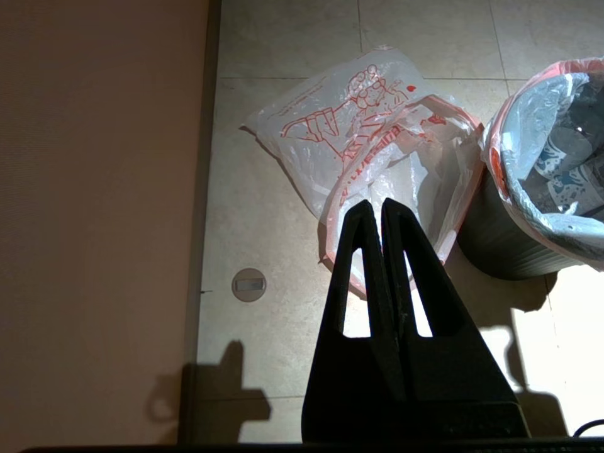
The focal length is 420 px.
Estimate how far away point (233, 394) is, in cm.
68.7
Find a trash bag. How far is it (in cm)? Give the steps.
Pixel: (370, 140)
Edge pixels: (310, 209), (467, 114)
Size in pixels = sqrt((467 - 310)^2 + (209 - 114)^2) = 184 px
Physical size ≈ 32.6 cm
Distance = focal length * physical size / size in pixels = 420 * 32.6 / 184 = 74.4 cm
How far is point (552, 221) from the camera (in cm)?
48.6
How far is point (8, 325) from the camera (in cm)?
29.1
